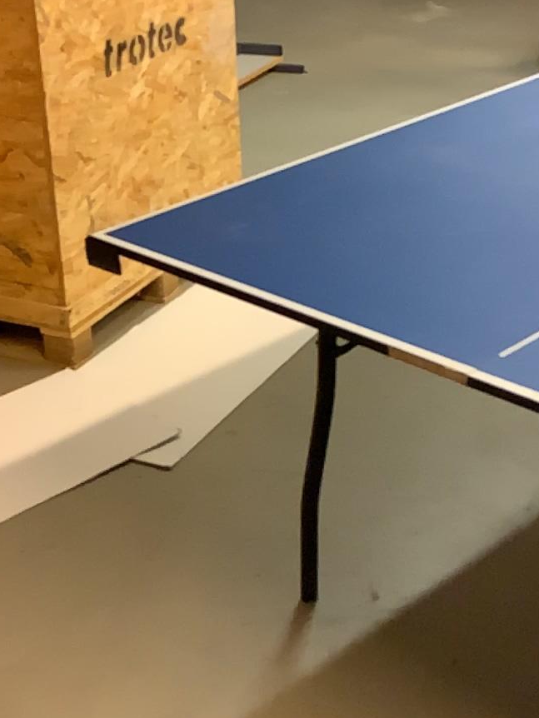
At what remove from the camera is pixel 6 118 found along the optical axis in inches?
123

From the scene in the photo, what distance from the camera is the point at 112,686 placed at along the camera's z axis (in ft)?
7.41

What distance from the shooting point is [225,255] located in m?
2.00

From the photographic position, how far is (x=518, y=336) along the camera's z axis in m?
1.68

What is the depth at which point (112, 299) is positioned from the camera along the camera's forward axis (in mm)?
3499

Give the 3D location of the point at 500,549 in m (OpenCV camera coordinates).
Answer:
(0.44, 0.36, 2.58)

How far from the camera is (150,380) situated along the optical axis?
10.6 feet

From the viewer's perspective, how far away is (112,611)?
2.45m

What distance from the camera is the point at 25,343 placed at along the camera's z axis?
347cm

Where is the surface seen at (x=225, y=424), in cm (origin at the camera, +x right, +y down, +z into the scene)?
(-10, 15, 306)

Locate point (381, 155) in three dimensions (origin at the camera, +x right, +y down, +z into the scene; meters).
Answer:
(0.20, -0.37, 2.36)

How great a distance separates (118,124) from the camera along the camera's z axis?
3371 mm
